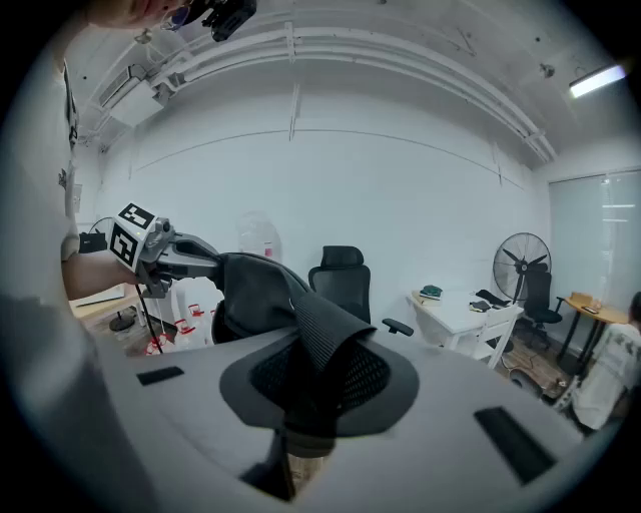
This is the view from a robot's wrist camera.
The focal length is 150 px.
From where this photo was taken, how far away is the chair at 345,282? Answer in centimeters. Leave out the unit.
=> 116.5
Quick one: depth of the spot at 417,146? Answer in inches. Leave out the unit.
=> 45.7
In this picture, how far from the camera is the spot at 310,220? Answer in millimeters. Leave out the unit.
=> 1254
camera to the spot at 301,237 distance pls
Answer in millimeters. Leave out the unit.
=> 1268
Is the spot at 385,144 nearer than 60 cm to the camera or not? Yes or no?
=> No
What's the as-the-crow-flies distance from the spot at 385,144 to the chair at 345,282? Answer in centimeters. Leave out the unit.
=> 130.1
